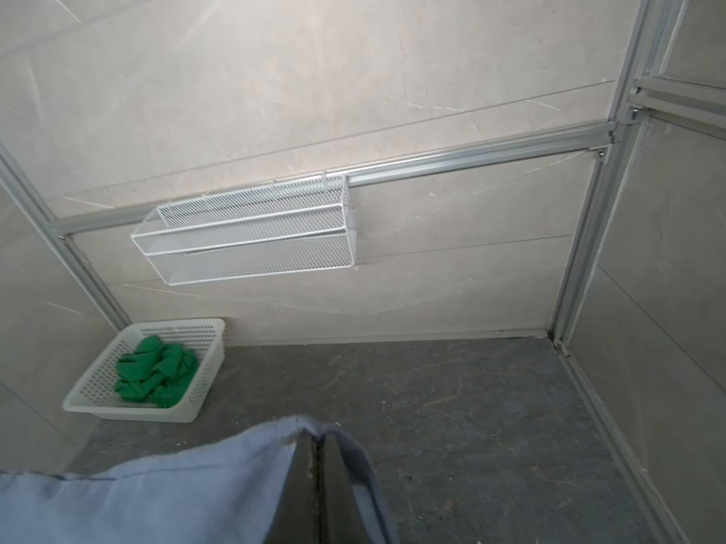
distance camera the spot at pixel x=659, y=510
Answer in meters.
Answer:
0.520 m
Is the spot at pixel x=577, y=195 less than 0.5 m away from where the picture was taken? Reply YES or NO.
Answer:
NO
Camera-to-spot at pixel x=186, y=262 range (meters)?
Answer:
0.650 m
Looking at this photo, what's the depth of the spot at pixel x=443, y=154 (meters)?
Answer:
0.562 m
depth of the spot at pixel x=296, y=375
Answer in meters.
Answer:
0.749 m
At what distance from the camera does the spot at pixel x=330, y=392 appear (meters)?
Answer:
0.705 m
